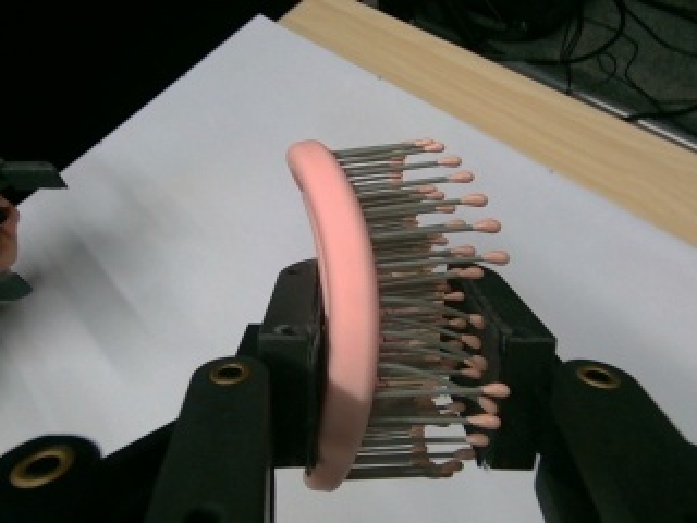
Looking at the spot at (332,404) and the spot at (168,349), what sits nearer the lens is the spot at (332,404).
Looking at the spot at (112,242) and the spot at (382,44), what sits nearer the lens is the spot at (112,242).
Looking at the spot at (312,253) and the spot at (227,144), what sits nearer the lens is the spot at (312,253).
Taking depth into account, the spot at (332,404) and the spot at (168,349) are 35 cm apart.
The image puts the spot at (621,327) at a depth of 33 cm.
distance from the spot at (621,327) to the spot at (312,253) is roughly 24 cm
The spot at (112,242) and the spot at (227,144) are 15 cm apart.
